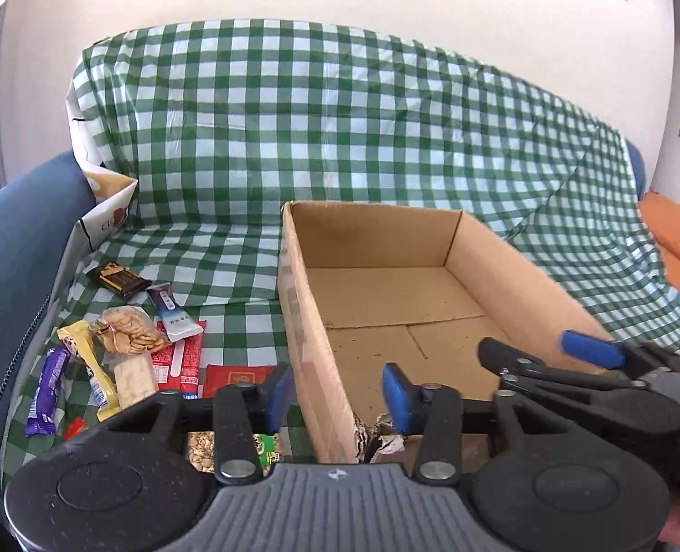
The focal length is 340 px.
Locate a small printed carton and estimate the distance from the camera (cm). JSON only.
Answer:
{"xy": [121, 279], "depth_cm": 41.6}

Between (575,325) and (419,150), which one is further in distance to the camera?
(419,150)

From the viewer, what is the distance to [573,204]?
2.747ft

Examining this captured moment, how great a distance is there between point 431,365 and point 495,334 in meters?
0.12

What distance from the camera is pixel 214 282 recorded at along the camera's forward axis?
1.565 feet

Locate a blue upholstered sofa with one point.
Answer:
(25, 239)

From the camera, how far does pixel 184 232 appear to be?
23.16 inches

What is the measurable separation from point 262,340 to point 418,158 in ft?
1.72

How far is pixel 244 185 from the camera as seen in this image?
1.926 ft

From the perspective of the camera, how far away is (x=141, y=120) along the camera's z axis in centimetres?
48.3

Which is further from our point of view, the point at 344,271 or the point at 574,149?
the point at 574,149

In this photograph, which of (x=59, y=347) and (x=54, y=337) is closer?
(x=59, y=347)

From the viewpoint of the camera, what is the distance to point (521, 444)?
6.2 cm

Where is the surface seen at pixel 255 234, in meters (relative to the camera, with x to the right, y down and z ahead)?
(-0.158, -0.078, 0.622)

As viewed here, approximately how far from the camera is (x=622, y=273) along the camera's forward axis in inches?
28.86

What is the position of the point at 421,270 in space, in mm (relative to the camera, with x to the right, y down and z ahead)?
(133, -10, 542)

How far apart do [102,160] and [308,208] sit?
407 millimetres

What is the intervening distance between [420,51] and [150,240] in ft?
2.31

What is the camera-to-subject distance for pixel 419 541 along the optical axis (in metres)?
0.04
